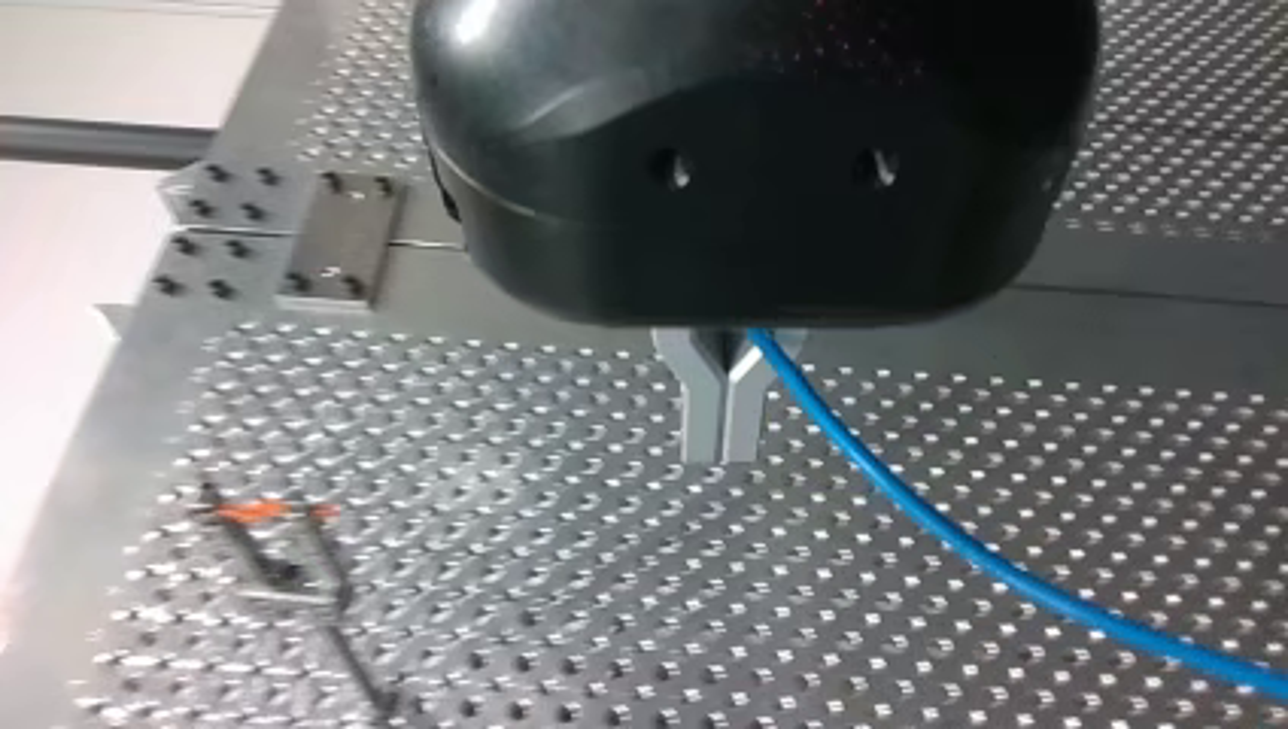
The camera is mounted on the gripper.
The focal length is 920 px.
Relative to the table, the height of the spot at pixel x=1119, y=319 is 0 millimetres.
